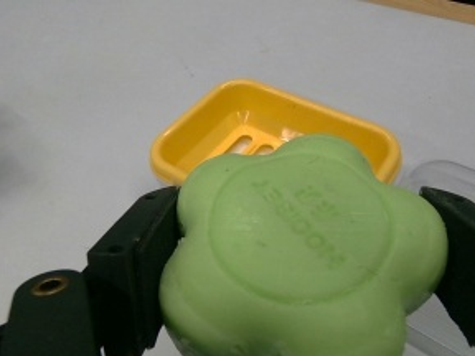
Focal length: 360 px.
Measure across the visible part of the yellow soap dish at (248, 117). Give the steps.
Physical span ~ 13.2 cm
Edge pixels: (163, 132), (388, 130)
Apparent span = sqrt((388 - 163)**2 + (132 - 130)**2) = 225 px
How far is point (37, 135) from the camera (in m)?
0.28
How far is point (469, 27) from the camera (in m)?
0.33
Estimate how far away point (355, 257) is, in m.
0.07
